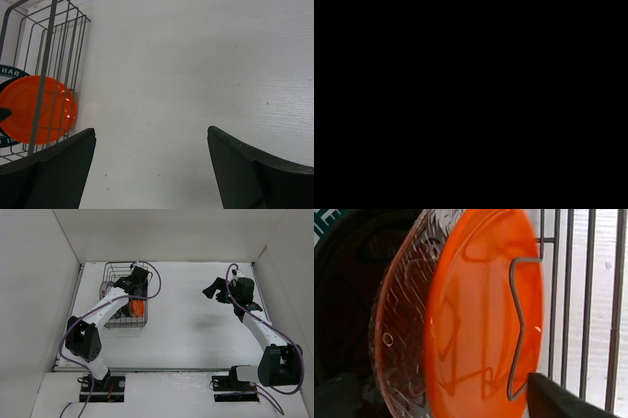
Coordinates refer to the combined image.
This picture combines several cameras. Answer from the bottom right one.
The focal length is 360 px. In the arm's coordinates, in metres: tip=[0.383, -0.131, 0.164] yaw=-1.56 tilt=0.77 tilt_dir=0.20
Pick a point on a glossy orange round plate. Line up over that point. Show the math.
Glossy orange round plate: at (477, 363)
Where the gripper would land: (440, 378)
Offset right in the picture ≈ 0.012 m
Offset up in the picture ≈ 0.000 m
Picture right, in the arm's axes = (cos(yaw), sin(yaw)) = (cos(-1.56), sin(-1.56)) = (0.011, -1.000)
Picture up, in the arm's axes = (-sin(yaw), cos(yaw)) = (1.000, 0.011)
Move = offset right × picture right + offset up × picture up = 0.012 × (0.011, -1.000) + 0.000 × (1.000, 0.011) = (0.000, -0.012) m
New position = tip + move = (0.383, -0.131) + (0.000, -0.012) = (0.383, -0.143) m
Length of the move = √(0.000² + (-0.012)²) = 0.012 m
Lined up already (within 0.02 m)? 0.012 < 0.02, so yes
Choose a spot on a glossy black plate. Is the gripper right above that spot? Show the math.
Glossy black plate: at (335, 327)
Where the gripper would land: (440, 378)
Offset right in the picture ≈ -0.062 m
Offset up in the picture ≈ 0.019 m
Picture right, in the arm's axes = (cos(yaw), sin(yaw)) = (cos(-1.56), sin(-1.56)) = (0.011, -1.000)
Picture up, in the arm's axes = (-sin(yaw), cos(yaw)) = (1.000, 0.011)
Move = offset right × picture right + offset up × picture up = -0.062 × (0.011, -1.000) + 0.019 × (1.000, 0.011) = (0.018, 0.062) m
New position = tip + move = (0.383, -0.131) + (0.018, 0.062) = (0.401, -0.069) m
Length of the move = √(0.018² + 0.062²) = 0.065 m
Lined up (within 0.02 m)? 0.065 ≥ 0.02, so no
